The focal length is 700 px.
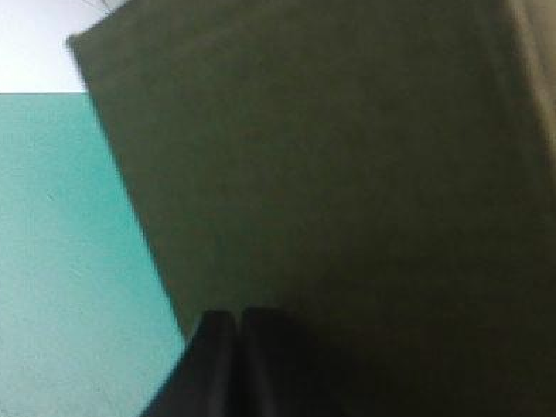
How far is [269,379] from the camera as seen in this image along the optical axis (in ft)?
0.30

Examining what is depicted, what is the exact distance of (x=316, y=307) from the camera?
108 mm

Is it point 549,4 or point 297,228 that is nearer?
point 549,4

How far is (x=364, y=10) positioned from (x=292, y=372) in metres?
0.05

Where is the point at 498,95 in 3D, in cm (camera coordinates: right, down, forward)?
(2.3, -1.2, 7.5)

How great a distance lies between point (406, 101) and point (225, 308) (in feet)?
0.19

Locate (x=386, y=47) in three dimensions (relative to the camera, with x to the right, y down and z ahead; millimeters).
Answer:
(13, -19, 82)

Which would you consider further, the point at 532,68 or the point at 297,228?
the point at 297,228

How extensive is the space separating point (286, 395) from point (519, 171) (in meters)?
0.04

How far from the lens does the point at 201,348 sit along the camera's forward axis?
0.10 meters

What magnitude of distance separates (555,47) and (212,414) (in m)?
0.06

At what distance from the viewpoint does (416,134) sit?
0.08 meters

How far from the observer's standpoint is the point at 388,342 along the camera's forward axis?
10.1 centimetres

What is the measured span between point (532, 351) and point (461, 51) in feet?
0.12

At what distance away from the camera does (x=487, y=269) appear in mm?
85

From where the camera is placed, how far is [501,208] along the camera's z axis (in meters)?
0.08

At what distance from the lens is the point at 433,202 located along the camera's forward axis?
3.40 inches

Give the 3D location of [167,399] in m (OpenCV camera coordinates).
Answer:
(-0.014, 0.024, 0.087)

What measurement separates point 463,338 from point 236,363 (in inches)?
1.22

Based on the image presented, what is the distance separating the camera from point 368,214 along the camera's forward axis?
9.4cm
